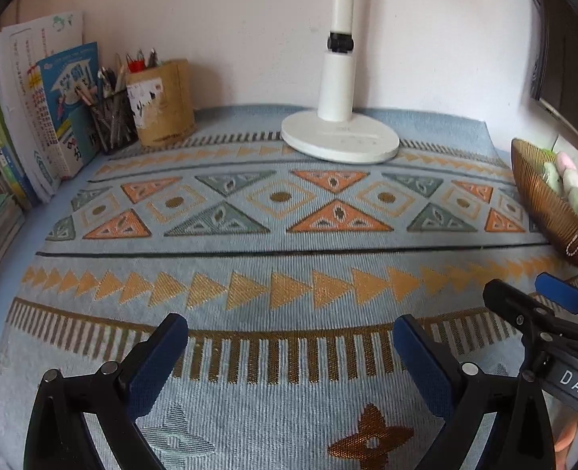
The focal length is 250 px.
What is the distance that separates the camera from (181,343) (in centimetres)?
9.6

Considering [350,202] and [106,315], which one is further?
[350,202]

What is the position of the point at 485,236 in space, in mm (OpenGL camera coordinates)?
(194, 1, -187)

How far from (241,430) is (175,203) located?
19.4cm

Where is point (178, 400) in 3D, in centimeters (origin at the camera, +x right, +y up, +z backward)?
(-5.9, -8.6, -9.9)

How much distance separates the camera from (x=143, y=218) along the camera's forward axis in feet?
0.65

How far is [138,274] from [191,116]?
26.6 cm

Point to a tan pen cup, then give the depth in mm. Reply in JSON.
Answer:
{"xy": [163, 105], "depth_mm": 265}

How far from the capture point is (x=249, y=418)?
9.6cm

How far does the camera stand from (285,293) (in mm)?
149

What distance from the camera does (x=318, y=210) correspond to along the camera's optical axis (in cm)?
20.5

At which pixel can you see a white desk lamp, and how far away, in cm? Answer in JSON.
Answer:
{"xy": [341, 136], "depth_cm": 28.0}

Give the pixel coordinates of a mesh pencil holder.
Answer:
[111, 118]

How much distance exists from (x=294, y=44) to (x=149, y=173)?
28.2cm

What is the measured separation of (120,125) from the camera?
11.84 inches

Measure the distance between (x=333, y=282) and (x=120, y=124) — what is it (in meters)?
0.39

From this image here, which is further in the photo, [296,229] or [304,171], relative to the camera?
[304,171]

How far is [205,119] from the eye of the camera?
36.0cm

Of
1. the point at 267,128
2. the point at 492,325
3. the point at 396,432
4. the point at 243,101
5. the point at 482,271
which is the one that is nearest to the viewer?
the point at 396,432

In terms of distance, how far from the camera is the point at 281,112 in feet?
1.20
